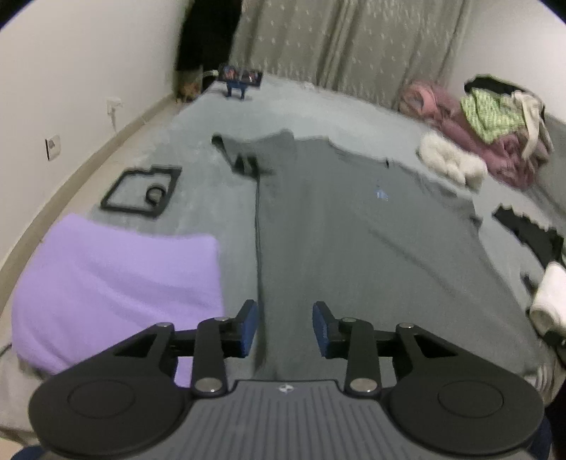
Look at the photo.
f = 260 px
Of pixel 410,43 and pixel 200,446, the lower depth value goes to pixel 200,446.
Depth-wise, pixel 462,72 exceeds pixel 507,304 by 1511 millimeters.
The straight-line distance between pixel 200,446 and pixel 117,109 is 1627 millimeters.
Pixel 162,134 appears at a camera distance of 461 millimeters.
The distance separating pixel 462,72 and pixel 507,304 is roughly 2864 millimeters.
The distance between the lens and pixel 117,109 is 1112 millimeters.
The distance from the camera to pixel 175,74 is 1849 millimeters.
